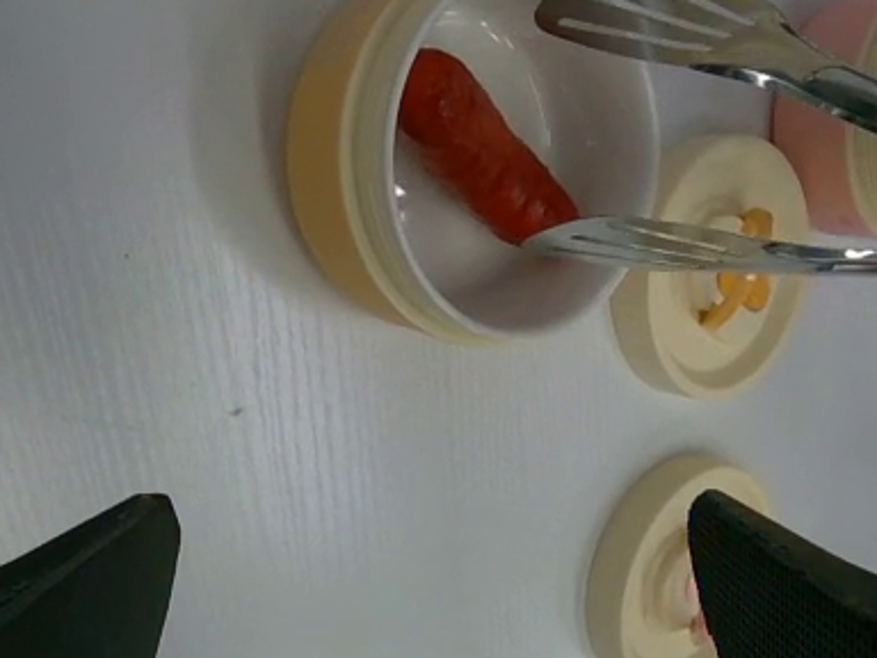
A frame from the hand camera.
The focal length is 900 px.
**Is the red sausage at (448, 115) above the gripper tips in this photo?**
Yes.

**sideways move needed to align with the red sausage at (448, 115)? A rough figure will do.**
Right 6 mm.

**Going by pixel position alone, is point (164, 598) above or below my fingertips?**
Below.

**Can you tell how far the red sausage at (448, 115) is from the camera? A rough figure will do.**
245 mm.

